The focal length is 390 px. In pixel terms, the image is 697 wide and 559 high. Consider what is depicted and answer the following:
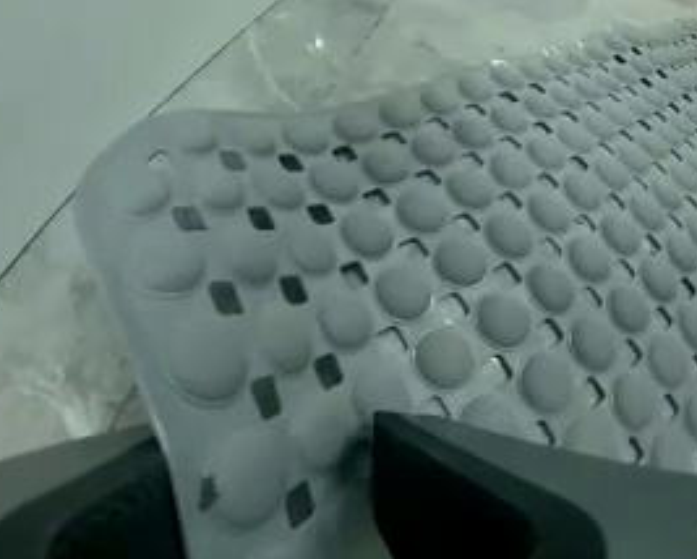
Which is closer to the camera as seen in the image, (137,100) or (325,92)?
(137,100)

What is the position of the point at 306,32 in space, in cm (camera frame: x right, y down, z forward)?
(-2.5, -16.5, 23.1)

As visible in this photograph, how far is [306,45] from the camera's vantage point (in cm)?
22.4

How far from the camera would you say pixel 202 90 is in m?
0.20

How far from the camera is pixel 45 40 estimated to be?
0.11m

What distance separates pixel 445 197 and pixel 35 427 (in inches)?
6.53

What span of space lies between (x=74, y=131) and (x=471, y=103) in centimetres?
17.2

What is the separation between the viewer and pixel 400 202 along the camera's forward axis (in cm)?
13.0

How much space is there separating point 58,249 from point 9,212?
0.087ft

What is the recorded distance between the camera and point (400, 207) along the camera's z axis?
13.0cm

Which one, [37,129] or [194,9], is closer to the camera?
[37,129]

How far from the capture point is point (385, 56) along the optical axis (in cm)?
22.5

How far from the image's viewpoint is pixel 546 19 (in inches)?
11.00

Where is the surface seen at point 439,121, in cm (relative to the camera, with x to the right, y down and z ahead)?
(3.6, -5.9, 14.3)

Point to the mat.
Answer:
(319, 340)

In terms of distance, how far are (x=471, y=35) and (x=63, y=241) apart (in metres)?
0.29

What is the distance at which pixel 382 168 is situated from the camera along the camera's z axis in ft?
0.43
